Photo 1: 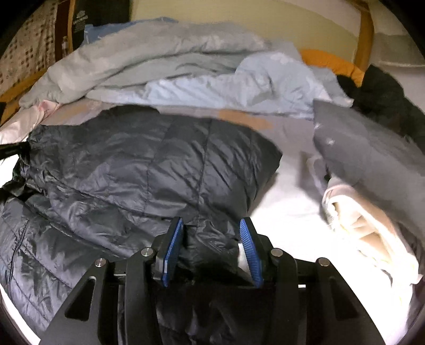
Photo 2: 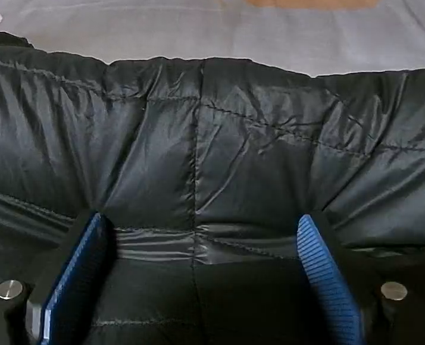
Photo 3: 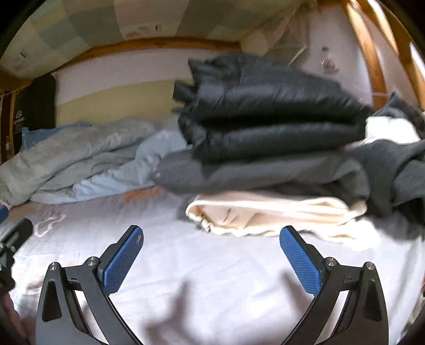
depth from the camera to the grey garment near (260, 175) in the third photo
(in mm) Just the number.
187
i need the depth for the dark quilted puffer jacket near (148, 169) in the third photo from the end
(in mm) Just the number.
139
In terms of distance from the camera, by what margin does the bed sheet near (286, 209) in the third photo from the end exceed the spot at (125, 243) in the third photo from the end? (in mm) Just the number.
80
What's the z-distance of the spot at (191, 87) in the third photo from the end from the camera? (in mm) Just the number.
366
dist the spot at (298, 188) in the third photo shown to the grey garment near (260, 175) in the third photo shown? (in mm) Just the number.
62
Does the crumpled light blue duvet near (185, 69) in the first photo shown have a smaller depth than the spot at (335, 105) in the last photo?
No
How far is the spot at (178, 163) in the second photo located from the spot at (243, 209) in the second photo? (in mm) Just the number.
26
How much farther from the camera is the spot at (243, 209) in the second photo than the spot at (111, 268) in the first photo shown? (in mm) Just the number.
52
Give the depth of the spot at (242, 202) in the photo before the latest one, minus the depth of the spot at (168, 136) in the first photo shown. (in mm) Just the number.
-45
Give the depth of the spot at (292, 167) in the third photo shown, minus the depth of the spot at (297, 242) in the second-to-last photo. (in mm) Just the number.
56
